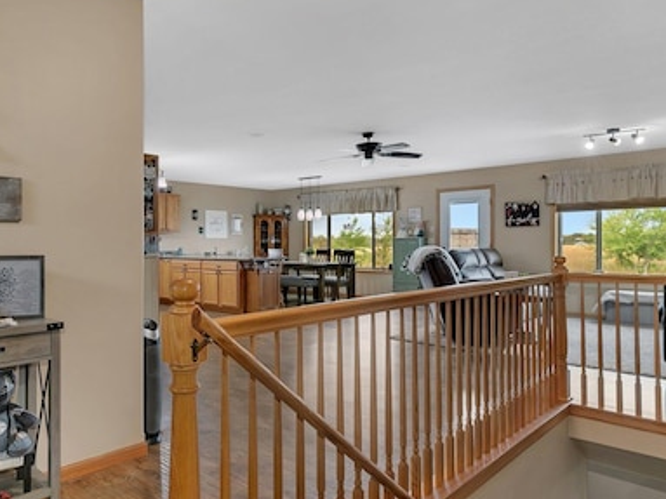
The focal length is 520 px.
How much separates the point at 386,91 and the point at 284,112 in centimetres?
110

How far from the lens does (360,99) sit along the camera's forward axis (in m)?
4.76

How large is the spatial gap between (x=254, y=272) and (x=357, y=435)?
6.10 metres

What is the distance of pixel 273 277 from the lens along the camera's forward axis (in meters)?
8.16

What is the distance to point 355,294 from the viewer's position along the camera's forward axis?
9658mm

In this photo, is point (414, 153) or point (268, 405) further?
point (414, 153)

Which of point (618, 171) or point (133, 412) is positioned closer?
point (133, 412)

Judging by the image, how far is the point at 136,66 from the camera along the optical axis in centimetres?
265

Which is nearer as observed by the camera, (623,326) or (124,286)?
(124,286)

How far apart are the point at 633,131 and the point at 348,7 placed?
188 inches

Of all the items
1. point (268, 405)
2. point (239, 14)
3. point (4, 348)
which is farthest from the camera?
point (268, 405)

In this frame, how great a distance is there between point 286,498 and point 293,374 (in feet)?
7.25

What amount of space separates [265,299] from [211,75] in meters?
4.61

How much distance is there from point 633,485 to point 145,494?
7.41 metres

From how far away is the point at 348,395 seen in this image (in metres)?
3.92

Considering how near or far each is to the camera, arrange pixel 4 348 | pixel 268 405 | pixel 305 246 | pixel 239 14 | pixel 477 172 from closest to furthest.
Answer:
1. pixel 4 348
2. pixel 239 14
3. pixel 268 405
4. pixel 477 172
5. pixel 305 246

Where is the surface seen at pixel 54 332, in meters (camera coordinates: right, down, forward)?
(-1.17, 0.35, 2.03)

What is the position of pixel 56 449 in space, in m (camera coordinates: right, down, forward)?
(-1.14, 0.83, 2.00)

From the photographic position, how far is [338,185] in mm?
11004

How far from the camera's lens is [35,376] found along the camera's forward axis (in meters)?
2.19

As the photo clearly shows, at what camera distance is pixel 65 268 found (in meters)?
2.34

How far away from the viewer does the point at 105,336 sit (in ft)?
8.24

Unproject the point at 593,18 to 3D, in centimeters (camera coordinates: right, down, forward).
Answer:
(150, -136, 324)
